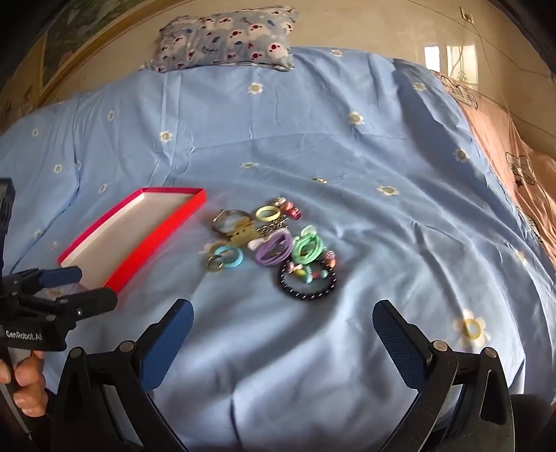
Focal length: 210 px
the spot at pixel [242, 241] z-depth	273 mm
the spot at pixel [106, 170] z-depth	584 mm
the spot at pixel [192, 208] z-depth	366 mm
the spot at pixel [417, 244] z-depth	246 mm
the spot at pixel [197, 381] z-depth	130 mm
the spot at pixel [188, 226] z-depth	335 mm
